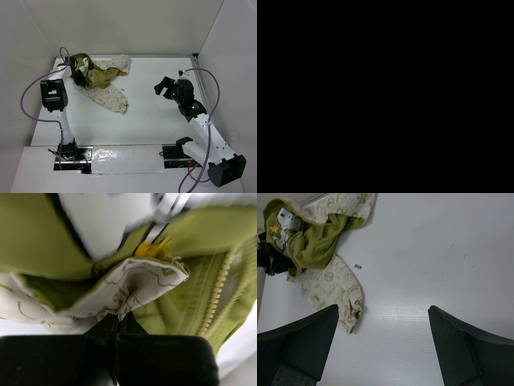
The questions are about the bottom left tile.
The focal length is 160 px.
**Quick one: the spot at pixel (60, 322) or the spot at pixel (49, 352), which is farther out from the camera?
A. the spot at pixel (60, 322) B. the spot at pixel (49, 352)**
A

**how about the spot at pixel (20, 255), is it farther than 0.12 meters from the camera
A. No B. Yes**
A

**From the camera, how far is the cream printed fabric located at (136, 284)?
A. 0.040 meters B. 0.068 meters C. 0.117 meters**
C

